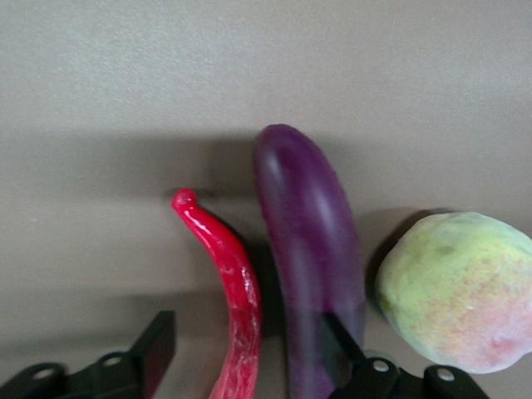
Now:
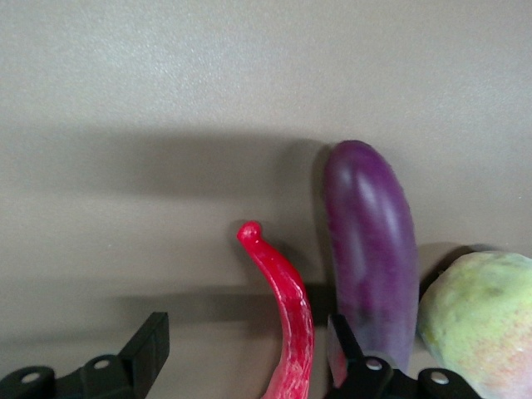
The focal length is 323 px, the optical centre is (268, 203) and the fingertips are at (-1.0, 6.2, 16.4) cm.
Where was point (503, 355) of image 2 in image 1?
[453, 315]
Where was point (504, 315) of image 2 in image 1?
[454, 273]
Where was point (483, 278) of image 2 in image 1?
[436, 238]
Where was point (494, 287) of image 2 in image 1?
[445, 245]
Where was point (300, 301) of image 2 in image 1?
[242, 272]
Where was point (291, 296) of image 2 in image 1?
[232, 267]
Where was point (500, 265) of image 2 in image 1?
[454, 223]
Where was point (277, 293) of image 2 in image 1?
[217, 264]
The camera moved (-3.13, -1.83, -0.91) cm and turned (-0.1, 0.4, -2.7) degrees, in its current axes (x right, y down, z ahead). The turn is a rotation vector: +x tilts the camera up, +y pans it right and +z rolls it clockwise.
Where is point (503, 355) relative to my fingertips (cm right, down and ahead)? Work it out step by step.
Same point in image 1: (453, 315)
Lens distortion: small
With the camera's turn undone = (453, 315) rotated by (0.1, -0.4, 2.7) degrees = (444, 322)
Parallax in x = 444 - 503 = -59 px
Pixels from centre = 444 - 268 = 176 px
Depth = (focal length × move right - pixels from centre × move ahead) / parallax = (323 × (-3.13) - 176 × (-0.91)) / (-59) = (-1010.99 - (-160.16)) / (-59) = -850.83 / (-59) = 14.4 cm
Right of the camera ≈ 10.6 cm
Down from the camera ≈ 6.9 cm
From the fingertips = (right, down, depth) - fingertips = (10.6, 6.9, 14.4) - (-1.0, 6.2, 16.4) = (11.6, 0.7, -2.0) cm
Between the fingers? no
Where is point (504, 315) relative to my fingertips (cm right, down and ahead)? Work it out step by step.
Same point in image 1: (454, 273)
Lens distortion: small
With the camera's turn undone = (454, 273) rotated by (0.1, -0.4, 2.7) degrees = (447, 281)
Parallax in x = 447 - 504 = -57 px
Pixels from centre = 447 - 268 = 179 px
Depth = (focal length × move right - pixels from centre × move ahead) / parallax = (323 × (-3.13) - 179 × (-0.91)) / (-57) = (-1010.99 - (-162.89)) / (-57) = -848.1 / (-57) = 14.9 cm
Right of the camera = (x - centre x) × depth / focal length = (504 - 268) × 14.9 / 323 = 10.9 cm
Down from the camera = (y - centre y) × depth / focal length = (315 - 203) × 14.9 / 323 = 5.2 cm
From the fingertips = (right, down, depth) - fingertips = (10.9, 5.2, 14.9) - (-1.0, 6.2, 16.4) = (11.9, -1.0, -1.5) cm
Between the fingers? no
